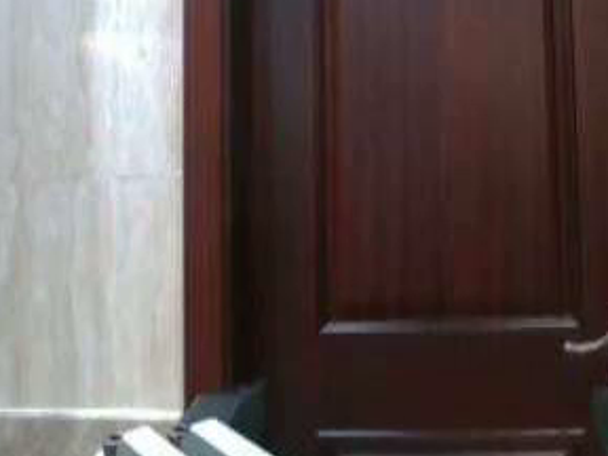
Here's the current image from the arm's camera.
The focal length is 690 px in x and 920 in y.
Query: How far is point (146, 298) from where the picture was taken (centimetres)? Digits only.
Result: 116.7
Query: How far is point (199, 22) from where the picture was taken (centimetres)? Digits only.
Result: 113.7
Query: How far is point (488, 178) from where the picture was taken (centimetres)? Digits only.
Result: 113.2
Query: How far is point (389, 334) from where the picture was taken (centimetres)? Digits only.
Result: 116.9
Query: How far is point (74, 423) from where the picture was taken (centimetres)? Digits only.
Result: 117.4
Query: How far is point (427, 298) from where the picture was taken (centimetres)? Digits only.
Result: 115.5
